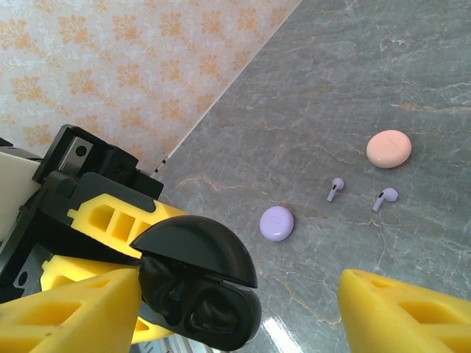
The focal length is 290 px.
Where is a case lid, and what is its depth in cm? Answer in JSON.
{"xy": [195, 251], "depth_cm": 8.9}
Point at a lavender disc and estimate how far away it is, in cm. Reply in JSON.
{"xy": [277, 223], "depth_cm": 39.0}
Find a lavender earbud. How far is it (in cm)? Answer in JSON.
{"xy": [335, 188], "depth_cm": 37.3}
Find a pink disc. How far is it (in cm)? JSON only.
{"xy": [389, 149], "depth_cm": 34.1}
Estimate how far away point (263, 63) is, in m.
0.62
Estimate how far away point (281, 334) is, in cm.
33.8
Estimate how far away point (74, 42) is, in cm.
54.7
